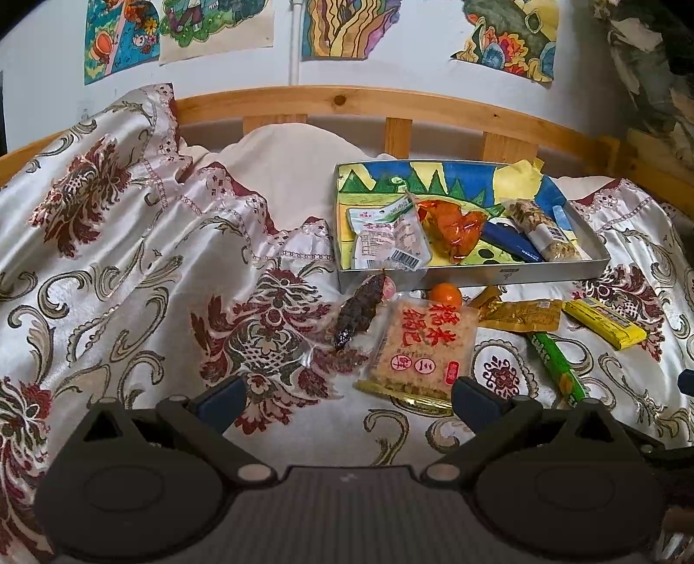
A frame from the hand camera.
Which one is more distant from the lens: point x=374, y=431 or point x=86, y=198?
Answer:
point x=86, y=198
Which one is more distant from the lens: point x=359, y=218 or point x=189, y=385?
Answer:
point x=359, y=218
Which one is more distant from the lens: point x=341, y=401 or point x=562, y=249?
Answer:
point x=562, y=249
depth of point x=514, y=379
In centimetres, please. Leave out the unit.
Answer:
23.6
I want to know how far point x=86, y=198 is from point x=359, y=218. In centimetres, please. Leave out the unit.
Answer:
35.1
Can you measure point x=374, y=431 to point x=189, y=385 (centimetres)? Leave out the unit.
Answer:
13.3
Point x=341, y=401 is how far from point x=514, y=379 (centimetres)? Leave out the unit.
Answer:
14.3
